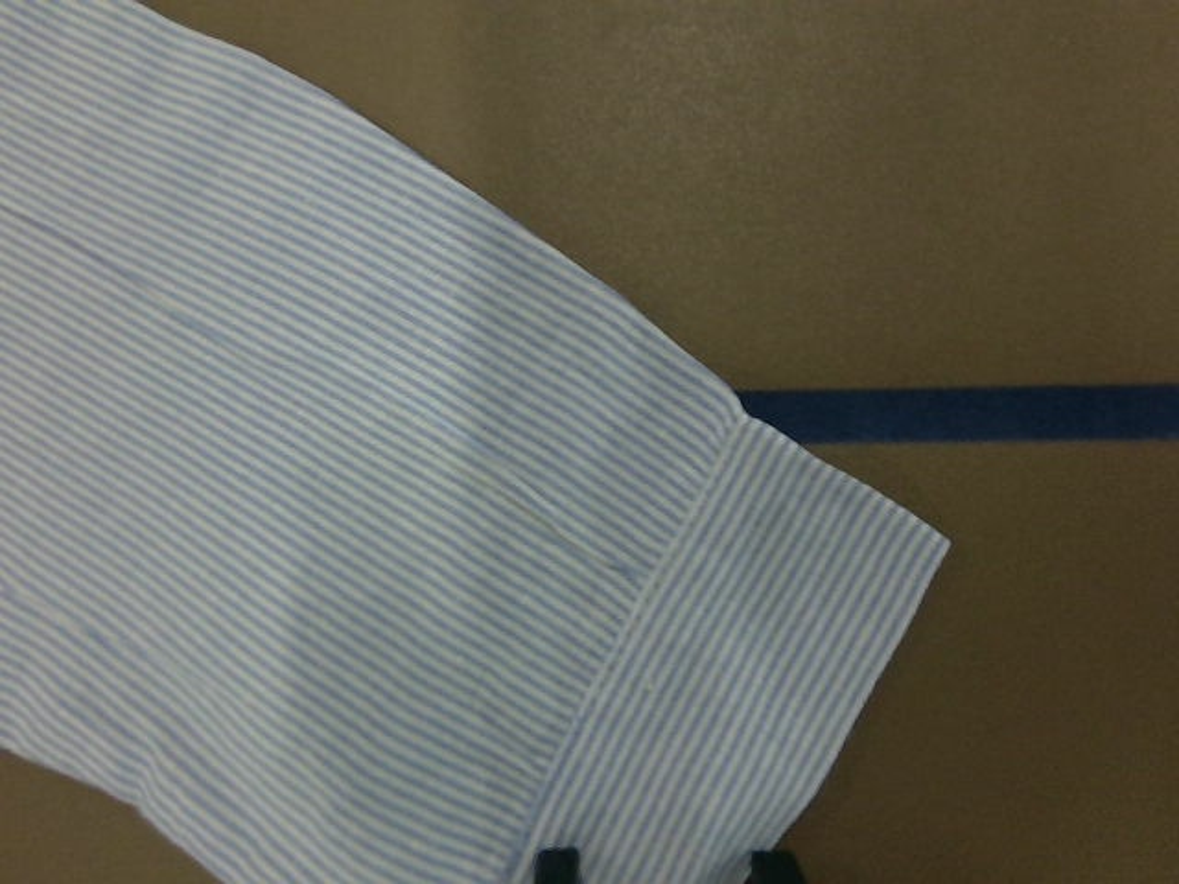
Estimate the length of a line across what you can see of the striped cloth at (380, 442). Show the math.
True span ~ 13.6 cm
Edges: (149, 819), (515, 222)
Span in the image = sqrt((515 - 149)**2 + (819 - 222)**2) = 700 px
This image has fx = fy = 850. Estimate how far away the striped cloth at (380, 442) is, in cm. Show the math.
Depth = focal length * true span / span in the image = 850 * 13.6 / 700 = 16.5 cm
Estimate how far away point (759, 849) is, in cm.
15.3
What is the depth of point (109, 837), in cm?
16.8
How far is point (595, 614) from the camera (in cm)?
15.9
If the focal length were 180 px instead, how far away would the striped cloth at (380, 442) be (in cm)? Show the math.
Depth = focal length * true span / span in the image = 180 * 13.6 / 700 = 3.5 cm
